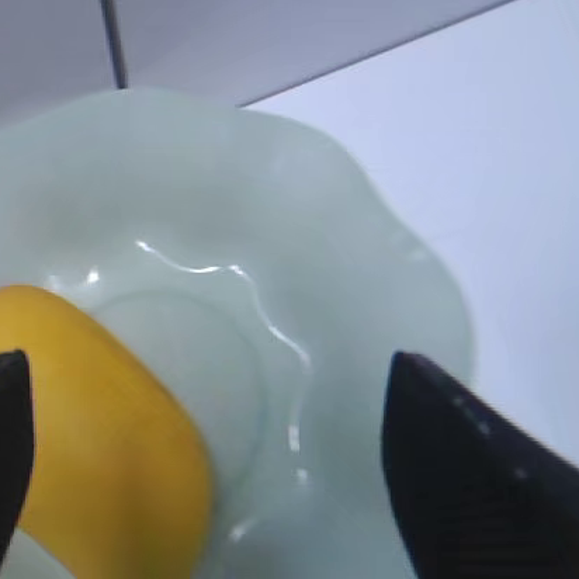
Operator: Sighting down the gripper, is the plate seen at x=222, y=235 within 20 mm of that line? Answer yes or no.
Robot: No.
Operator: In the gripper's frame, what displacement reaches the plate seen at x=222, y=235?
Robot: 9 mm to the right, then 31 mm down, then 159 mm forward.
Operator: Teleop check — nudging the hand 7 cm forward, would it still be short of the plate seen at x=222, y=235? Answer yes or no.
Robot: Yes.
